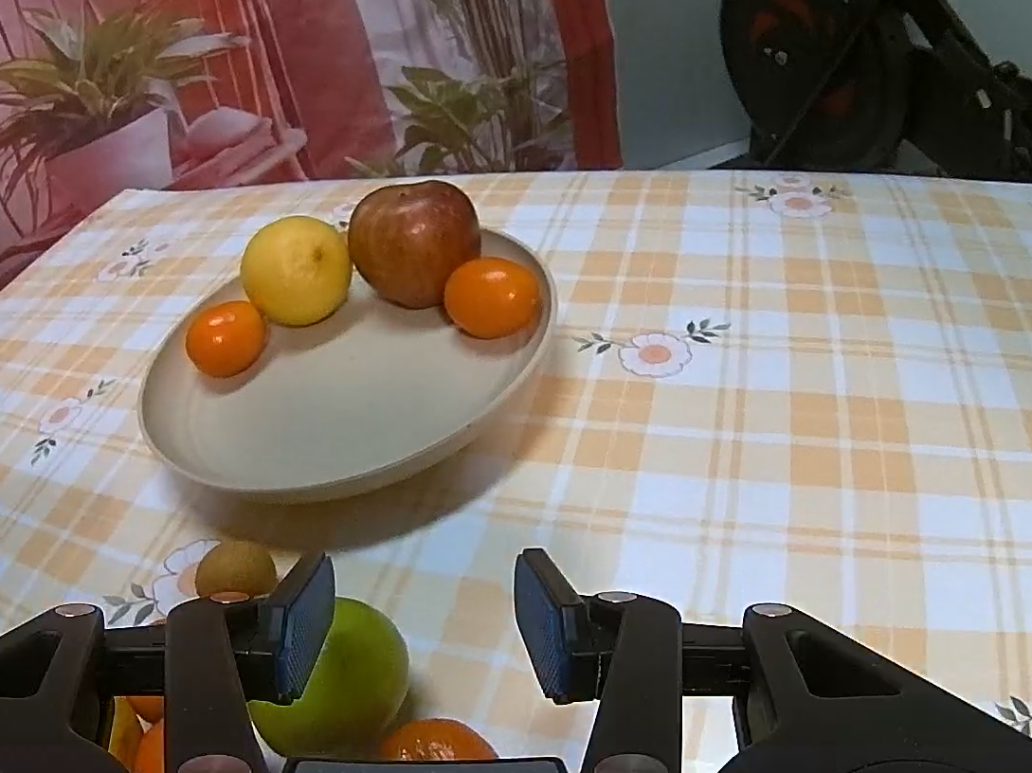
1. If this photo were flipped left to right, which half would the part of the plate at (353, 402) appear in, right or left?
right
2. If someone said the green apple at (359, 680) is nearer the camera than the red apple at (411, 235), would they be right or wrong?
right
3. If the robot shifts sideways to the camera's left, does it go toward or away from the green apple at (359, 680)?
toward
4. Suppose scene points in front of the lens get negative z values. Which object's z is the minimum of the two, the green apple at (359, 680) or the red apple at (411, 235)?
the red apple
